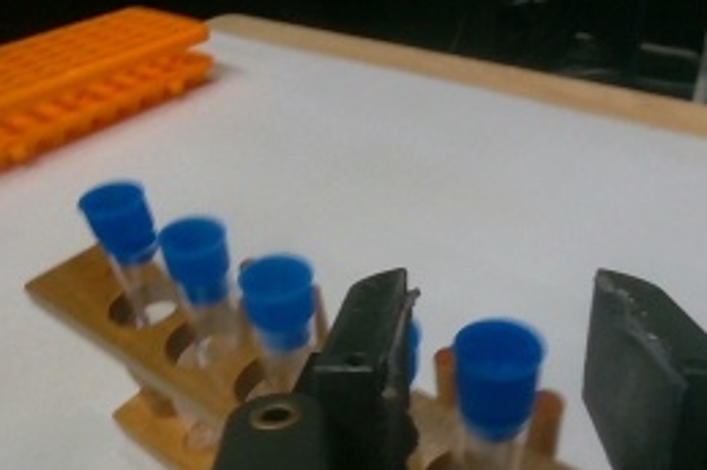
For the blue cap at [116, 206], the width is 1.4 centimeters.
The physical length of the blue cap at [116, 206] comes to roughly 2.3 centimeters.
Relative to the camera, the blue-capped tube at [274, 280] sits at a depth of 13.4 centimeters.
